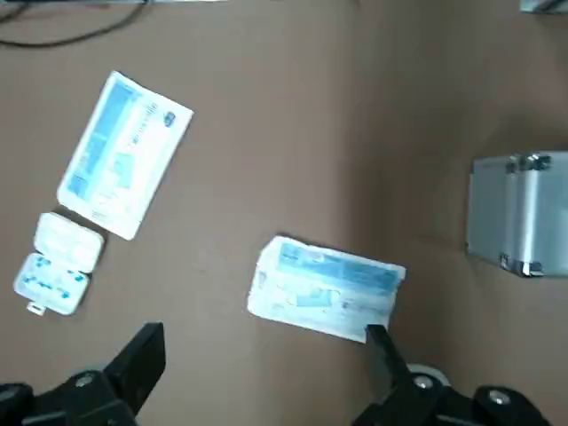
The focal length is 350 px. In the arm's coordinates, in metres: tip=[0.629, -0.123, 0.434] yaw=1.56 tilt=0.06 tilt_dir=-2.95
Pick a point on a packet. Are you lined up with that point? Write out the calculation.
Packet: at (324, 287)
Going straight down, the gripper lands at: (288, 231)
Offset right in the picture ≈ 0.060 m
Offset up in the picture ≈ -0.094 m
Picture right, in the arm's axes = (cos(yaw), sin(yaw)) = (cos(1.56), sin(1.56)) = (0.011, 1.000)
Picture up, in the arm's axes = (-sin(yaw), cos(yaw)) = (-1.000, 0.011)
Move = offset right × picture right + offset up × picture up = 0.060 × (0.011, 1.000) + (-0.094) × (-1.000, 0.011) = (0.095, 0.059) m
Goal = tip + move = (0.629, -0.123) + (0.095, 0.059) = (0.724, -0.064) m
Length of the move = √(0.095² + 0.059²) = 0.112 m
Lined up (within 0.02 m)? 0.112 ≥ 0.02, so no
